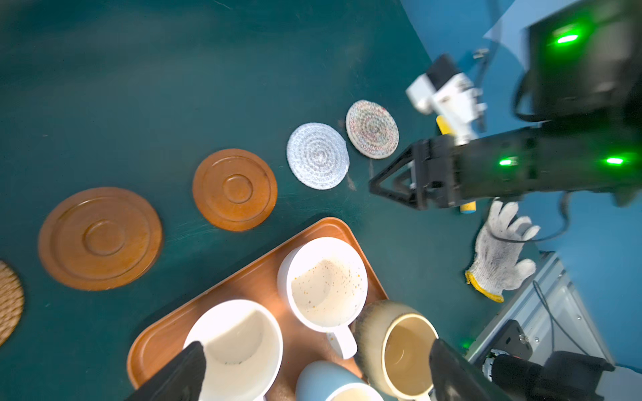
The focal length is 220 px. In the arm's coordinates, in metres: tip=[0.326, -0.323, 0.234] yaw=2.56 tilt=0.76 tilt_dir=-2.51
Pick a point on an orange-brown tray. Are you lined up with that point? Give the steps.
Orange-brown tray: at (157, 346)
Where the gripper would land if lowered vertically: (262, 300)
Error right in the picture: about -0.113 m
Error up in the picture: about -0.039 m
Picture right, in the arm's axes = (cos(yaw), sin(yaw)) = (cos(2.56), sin(2.56)) = (-0.836, 0.549)
Picture up, in the arm's axes = (-sin(yaw), cos(yaw)) = (-0.549, -0.836)
Move = error right * picture right + error up * picture up = -0.113 * (-0.836, 0.549) + (-0.039) * (-0.549, -0.836) = (0.116, -0.029) m
New position = tip + move = (0.326, -0.323) + (0.116, -0.029) = (0.442, -0.352) m
Length of the move = sqrt(0.116^2 + (-0.029)^2) = 0.120 m
Lined up (within 0.02 m)? 0.120 >= 0.02, so no
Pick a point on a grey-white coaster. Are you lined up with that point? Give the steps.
Grey-white coaster: at (317, 151)
Where the gripper would land if lowered vertically: (262, 300)
Error right in the picture: about 0.075 m
Error up in the picture: about 0.208 m
Picture right, in the arm's axes = (cos(yaw), sin(yaw)) = (cos(2.56), sin(2.56)) = (-0.836, 0.549)
Picture up, in the arm's axes = (-sin(yaw), cos(yaw)) = (-0.549, -0.836)
Move = error right * picture right + error up * picture up = 0.075 * (-0.836, 0.549) + 0.208 * (-0.549, -0.836) = (-0.177, -0.133) m
New position = tip + move = (0.326, -0.323) + (-0.177, -0.133) = (0.149, -0.456) m
Length of the move = sqrt((-0.177)^2 + (-0.133)^2) = 0.221 m
Lined up (within 0.02 m)? 0.221 >= 0.02, so no
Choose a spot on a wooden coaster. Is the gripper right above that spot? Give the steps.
Wooden coaster: at (101, 231)
Where the gripper would land if lowered vertically: (262, 300)
Error right in the picture: about -0.178 m
Error up in the picture: about 0.077 m
Picture right, in the arm's axes = (cos(yaw), sin(yaw)) = (cos(2.56), sin(2.56)) = (-0.836, 0.549)
Picture up, in the arm's axes = (-sin(yaw), cos(yaw)) = (-0.549, -0.836)
Move = error right * picture right + error up * picture up = -0.178 * (-0.836, 0.549) + 0.077 * (-0.549, -0.836) = (0.107, -0.162) m
New position = tip + move = (0.326, -0.323) + (0.107, -0.162) = (0.433, -0.485) m
Length of the move = sqrt(0.107^2 + (-0.162)^2) = 0.194 m
Lined up (within 0.02 m)? 0.194 >= 0.02, so no
